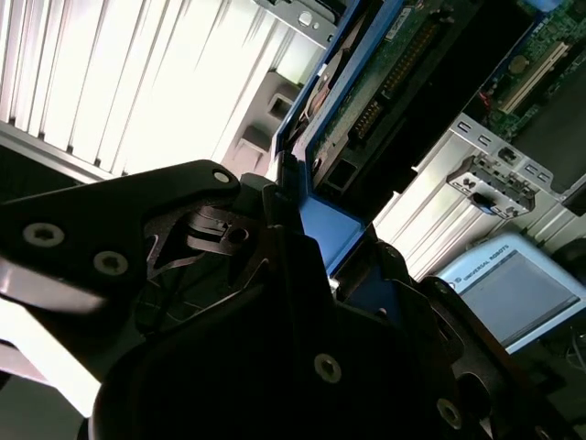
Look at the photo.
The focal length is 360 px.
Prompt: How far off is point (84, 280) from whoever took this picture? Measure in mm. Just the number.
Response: 63

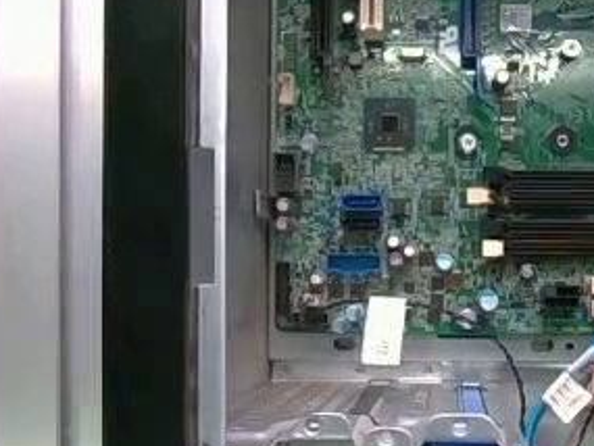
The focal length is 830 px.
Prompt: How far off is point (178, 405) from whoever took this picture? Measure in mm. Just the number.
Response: 194

